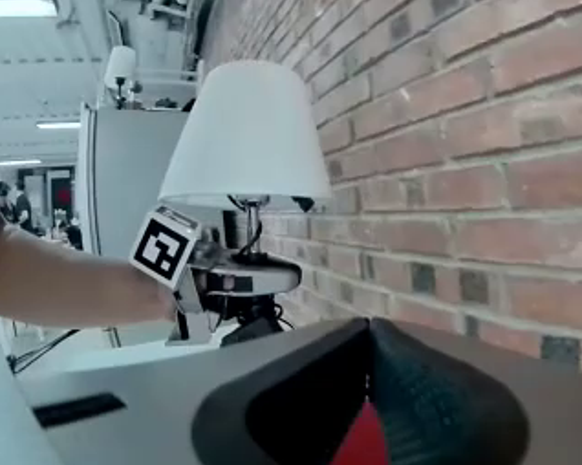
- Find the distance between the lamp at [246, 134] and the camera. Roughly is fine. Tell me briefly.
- 26cm, roughly.
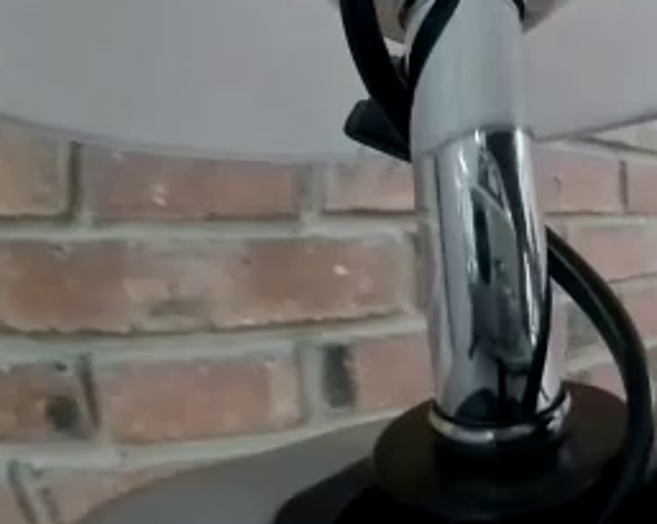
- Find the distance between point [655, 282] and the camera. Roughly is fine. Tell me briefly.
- 27cm, roughly.
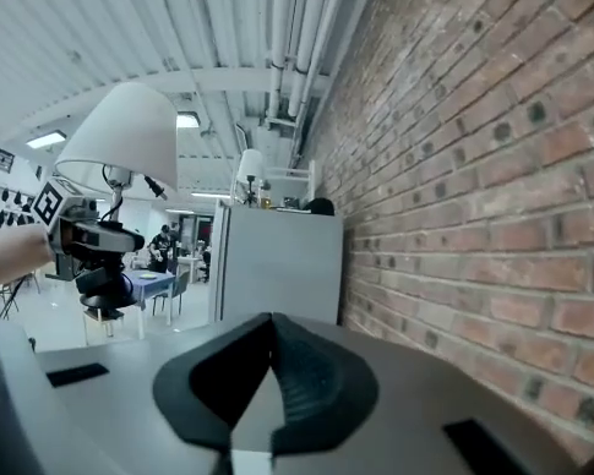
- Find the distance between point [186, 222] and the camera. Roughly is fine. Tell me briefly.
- 391cm, roughly.
